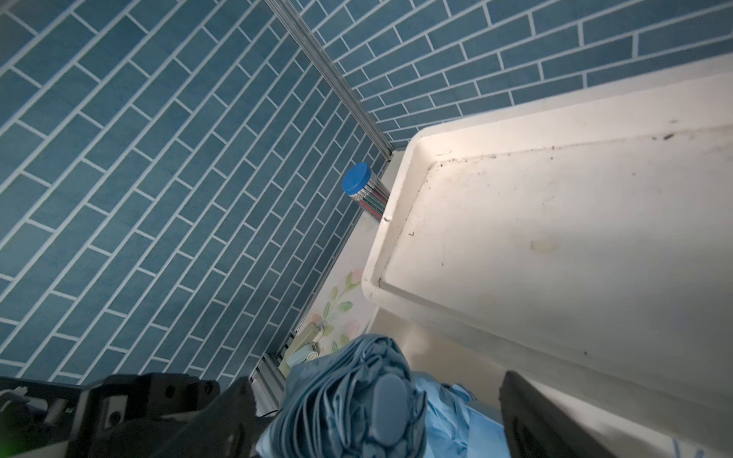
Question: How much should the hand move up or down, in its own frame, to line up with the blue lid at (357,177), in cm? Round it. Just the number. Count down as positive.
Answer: 4

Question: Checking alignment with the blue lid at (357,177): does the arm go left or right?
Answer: left

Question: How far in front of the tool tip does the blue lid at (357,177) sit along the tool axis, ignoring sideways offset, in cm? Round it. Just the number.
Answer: 44

